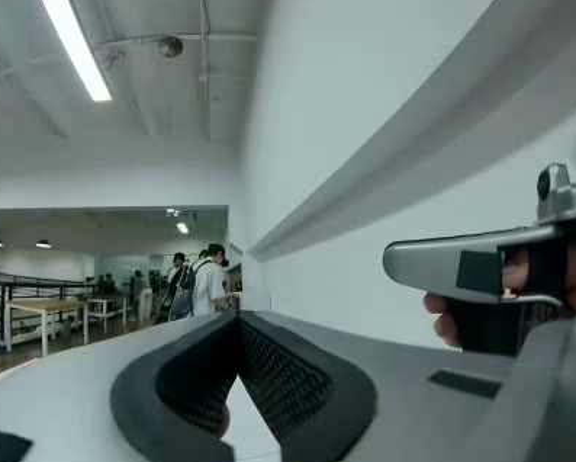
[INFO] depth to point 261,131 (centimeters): 156.5
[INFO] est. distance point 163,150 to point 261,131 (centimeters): 179.7
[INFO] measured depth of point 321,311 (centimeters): 118.2
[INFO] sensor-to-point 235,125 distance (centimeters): 251.2
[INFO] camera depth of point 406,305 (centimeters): 64.4
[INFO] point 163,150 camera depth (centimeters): 251.5
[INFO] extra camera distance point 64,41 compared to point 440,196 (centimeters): 15.2
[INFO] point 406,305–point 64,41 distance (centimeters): 242.1
